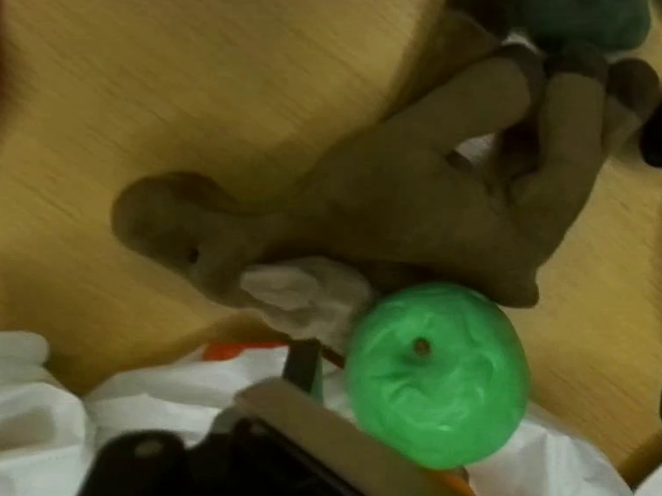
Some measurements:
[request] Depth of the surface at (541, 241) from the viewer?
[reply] 10.1 inches.
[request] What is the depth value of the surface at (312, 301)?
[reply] 9.6 inches.
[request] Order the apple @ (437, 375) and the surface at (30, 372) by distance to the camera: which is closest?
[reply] The apple @ (437, 375).
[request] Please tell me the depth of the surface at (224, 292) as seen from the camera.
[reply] 10.0 inches.
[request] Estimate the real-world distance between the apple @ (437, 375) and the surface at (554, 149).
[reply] 4.1 inches.
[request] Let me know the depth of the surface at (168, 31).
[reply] 10.9 inches.
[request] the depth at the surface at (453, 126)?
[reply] 9.8 inches.
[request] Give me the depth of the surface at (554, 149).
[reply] 10.1 inches.
